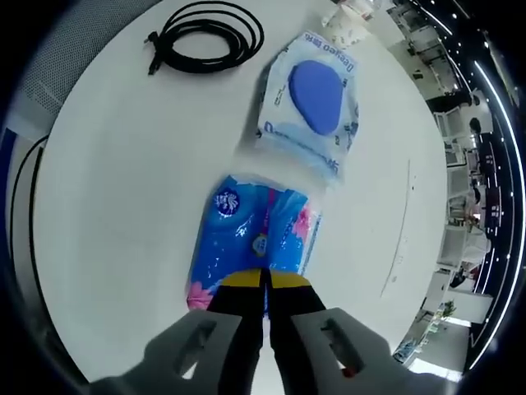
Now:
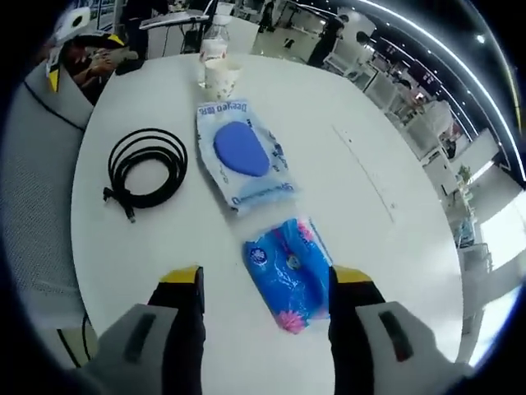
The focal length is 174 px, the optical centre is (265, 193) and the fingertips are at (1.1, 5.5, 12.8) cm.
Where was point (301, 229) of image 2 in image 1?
[301, 216]
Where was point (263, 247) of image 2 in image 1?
[242, 197]
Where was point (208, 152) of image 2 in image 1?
[282, 68]
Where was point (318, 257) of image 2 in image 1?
[288, 262]
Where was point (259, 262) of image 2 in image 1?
[222, 209]
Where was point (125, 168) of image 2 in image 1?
[189, 27]
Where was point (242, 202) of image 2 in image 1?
[274, 134]
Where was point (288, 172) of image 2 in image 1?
[345, 154]
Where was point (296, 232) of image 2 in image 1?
[292, 213]
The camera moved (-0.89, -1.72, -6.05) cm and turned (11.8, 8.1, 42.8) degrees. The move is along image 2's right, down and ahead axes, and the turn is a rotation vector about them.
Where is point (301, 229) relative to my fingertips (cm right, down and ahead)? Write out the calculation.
In image 1: (301, 216)
Lens distortion: small
Without the rotation = (301, 216) rotated by (-11.8, -8.1, -42.8) degrees = (298, 227)
Parallax in x = 298 - 301 = -3 px, too small to triangulate
Depth by eye ≈ 18.1 cm
Right of the camera = (x - centre x) · depth / focal length = (301 - 265) · 18.1 / 174 = 3.7 cm
Down from the camera = (y - centre y) · depth / focal length = (229 - 193) · 18.1 / 174 = 3.7 cm
Offset = (right, down, depth) - fingertips = (3.7, 3.7, 18.1) - (1.1, 5.5, 12.8) = (2.6, -1.8, 5.3) cm
If I closed now, would that point be between the fingertips? no
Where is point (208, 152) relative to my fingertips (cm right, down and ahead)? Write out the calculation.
In image 1: (282, 68)
Lens distortion: too large to triangulate
Depth by eye ≈ 23.2 cm
Right of the camera ≈ -8.1 cm
Down from the camera ≈ -5.8 cm
Offset = (right, down, depth) - fingertips = (-8.1, -5.8, 23.2) - (1.1, 5.5, 12.8) = (-9.2, -11.3, 10.4) cm
If I closed now, would that point be between the fingertips? no
